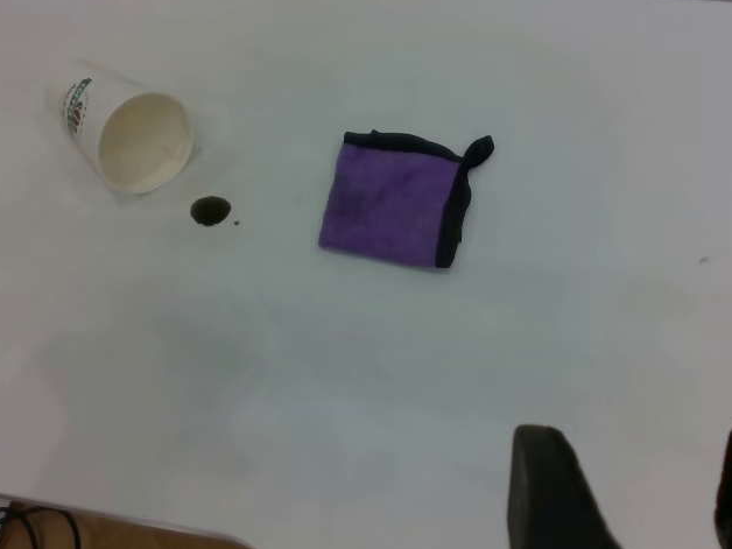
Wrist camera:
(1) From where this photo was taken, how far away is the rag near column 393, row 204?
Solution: Roughly 583mm.
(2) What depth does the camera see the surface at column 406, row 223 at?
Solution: Roughly 572mm.
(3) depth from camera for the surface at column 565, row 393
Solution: Roughly 498mm.
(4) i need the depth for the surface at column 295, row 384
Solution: Roughly 509mm.
